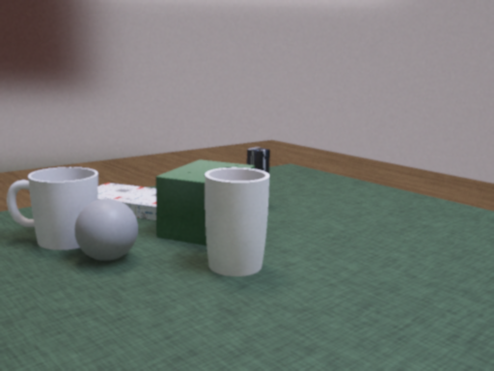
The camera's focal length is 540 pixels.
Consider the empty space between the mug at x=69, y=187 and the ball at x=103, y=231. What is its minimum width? approximately 0.014 m
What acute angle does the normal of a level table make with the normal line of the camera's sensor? approximately 76 degrees
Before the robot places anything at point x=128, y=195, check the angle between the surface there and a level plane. approximately 0 degrees
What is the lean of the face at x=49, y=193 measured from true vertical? approximately 1 degree
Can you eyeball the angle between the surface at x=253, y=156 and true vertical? approximately 1 degree
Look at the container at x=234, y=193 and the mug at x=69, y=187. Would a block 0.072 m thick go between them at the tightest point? yes
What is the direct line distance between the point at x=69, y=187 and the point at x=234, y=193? approximately 0.196 m
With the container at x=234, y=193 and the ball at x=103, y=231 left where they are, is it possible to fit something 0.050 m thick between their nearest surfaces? yes
